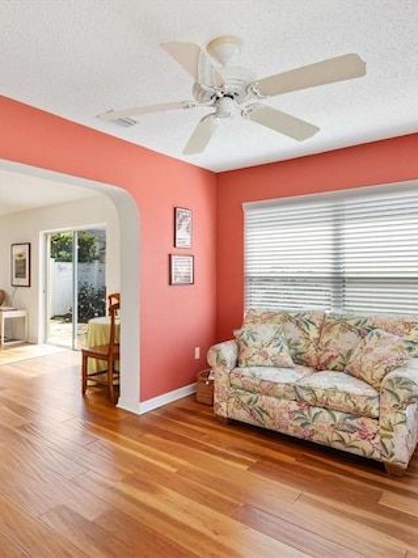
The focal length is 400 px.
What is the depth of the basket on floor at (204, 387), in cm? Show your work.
Edge pixels: (208, 368), (207, 405)
True size ~ 36.6 cm
Apparent size = sqrt((208 - 207)**2 + (405 - 368)**2) = 37 px
Distance from the camera = focal length * true size / apparent size = 400 * 36.6 / 37 = 395.7 cm
